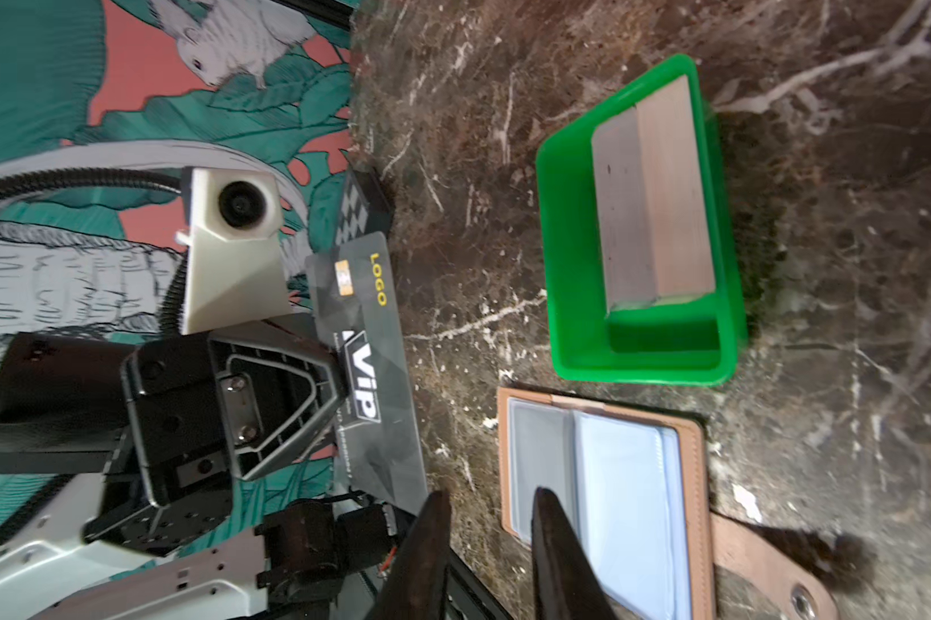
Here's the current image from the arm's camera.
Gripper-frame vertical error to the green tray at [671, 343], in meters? It's 0.027 m down.
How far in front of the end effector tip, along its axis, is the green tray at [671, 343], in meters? The green tray at [671, 343] is 0.107 m ahead.
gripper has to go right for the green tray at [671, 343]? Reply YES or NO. YES
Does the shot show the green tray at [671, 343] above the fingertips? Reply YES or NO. YES.
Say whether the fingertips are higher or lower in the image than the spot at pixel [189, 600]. The fingertips are higher in the image.
